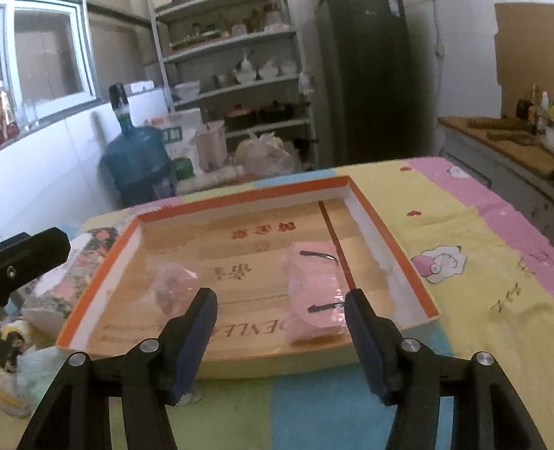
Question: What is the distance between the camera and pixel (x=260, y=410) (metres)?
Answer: Approximately 0.139 metres

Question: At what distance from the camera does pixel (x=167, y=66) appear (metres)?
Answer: Approximately 1.566 metres

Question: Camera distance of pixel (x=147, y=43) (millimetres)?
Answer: Approximately 1621 millimetres

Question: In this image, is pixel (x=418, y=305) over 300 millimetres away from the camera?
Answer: No

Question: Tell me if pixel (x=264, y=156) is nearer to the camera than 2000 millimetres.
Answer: Yes

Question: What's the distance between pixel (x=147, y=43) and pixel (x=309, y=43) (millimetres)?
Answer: Approximately 1354 millimetres

